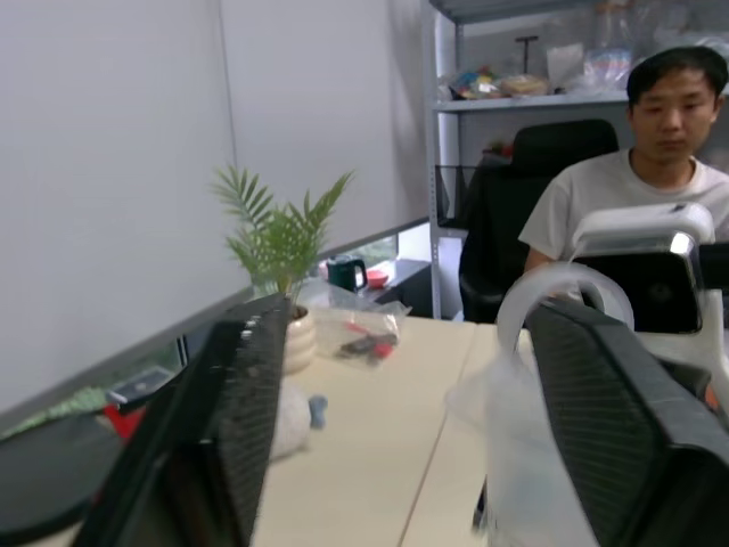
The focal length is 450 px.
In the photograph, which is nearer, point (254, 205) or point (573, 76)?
point (254, 205)

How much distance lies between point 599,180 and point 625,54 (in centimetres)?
58.8

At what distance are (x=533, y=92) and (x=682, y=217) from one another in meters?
1.49

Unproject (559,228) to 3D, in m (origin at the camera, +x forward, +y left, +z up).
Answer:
(1.110, -0.487, 0.127)

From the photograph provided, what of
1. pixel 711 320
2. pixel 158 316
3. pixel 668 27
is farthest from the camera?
pixel 668 27

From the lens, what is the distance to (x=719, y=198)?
0.99 meters

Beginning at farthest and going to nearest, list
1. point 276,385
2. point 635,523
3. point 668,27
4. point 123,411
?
point 668,27 > point 123,411 > point 276,385 > point 635,523

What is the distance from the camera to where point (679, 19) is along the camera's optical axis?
1345 mm

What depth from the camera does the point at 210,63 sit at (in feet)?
2.85

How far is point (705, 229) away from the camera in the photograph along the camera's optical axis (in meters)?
0.15

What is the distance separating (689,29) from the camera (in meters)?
1.34

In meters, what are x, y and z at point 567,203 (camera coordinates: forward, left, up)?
(1.097, -0.502, 0.188)

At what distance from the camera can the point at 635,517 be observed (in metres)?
0.07

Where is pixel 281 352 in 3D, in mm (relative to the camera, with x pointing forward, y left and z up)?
(98, 18, -16)

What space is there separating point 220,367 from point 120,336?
2.490 feet

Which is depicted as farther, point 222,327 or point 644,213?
point 644,213

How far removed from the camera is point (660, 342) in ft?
0.57

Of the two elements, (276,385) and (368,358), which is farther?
(368,358)

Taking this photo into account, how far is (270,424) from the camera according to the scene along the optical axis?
0.09m

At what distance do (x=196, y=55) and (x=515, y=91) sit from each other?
3.414 ft

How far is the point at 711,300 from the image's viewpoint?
16.2cm

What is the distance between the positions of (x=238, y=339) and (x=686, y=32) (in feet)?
5.87

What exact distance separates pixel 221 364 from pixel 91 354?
0.73 m
